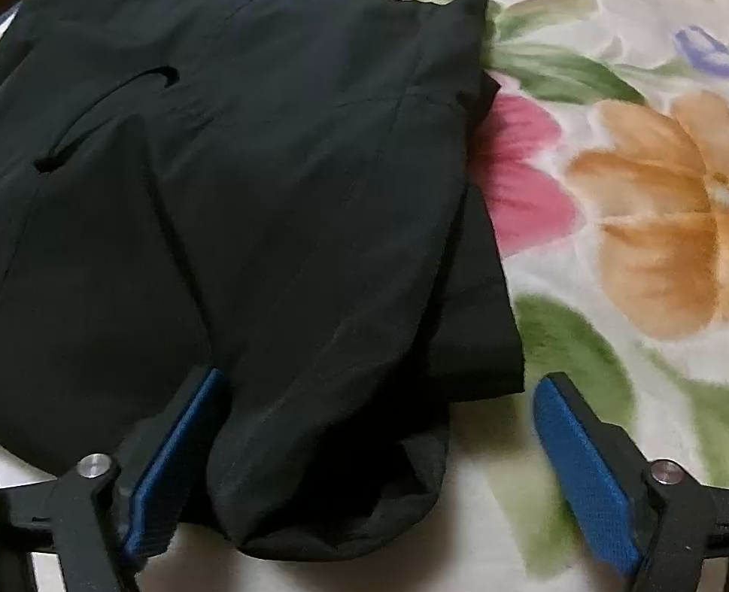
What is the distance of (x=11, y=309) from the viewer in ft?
0.409

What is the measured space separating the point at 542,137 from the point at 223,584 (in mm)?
195

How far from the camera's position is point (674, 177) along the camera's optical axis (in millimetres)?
156

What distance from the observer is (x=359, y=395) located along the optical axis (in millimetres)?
93

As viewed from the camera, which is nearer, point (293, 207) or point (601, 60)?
point (293, 207)

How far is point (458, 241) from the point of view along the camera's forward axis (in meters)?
0.121

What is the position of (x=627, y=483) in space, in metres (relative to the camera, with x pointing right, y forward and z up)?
(0.046, 0.069, -0.035)

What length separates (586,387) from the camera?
4.52 inches

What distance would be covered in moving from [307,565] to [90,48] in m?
0.277

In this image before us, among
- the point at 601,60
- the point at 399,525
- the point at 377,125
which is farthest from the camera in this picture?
the point at 601,60

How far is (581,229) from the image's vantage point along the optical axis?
14.6cm

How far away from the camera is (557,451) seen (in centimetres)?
9.4

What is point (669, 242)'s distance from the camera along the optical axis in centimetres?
13.9

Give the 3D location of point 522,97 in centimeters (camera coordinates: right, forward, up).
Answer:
(7.6, 19.8, 9.4)

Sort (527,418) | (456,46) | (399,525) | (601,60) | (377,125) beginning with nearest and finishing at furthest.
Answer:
(399,525), (527,418), (377,125), (456,46), (601,60)

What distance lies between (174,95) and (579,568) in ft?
0.728

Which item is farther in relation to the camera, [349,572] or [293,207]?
[293,207]

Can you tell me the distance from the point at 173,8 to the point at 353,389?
27.8 centimetres

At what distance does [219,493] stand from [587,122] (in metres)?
0.198

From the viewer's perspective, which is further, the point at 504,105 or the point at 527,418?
the point at 504,105

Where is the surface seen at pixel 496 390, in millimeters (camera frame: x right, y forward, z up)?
(31, 106, -23)

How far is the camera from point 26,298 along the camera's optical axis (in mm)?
127

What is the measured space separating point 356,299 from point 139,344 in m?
0.065
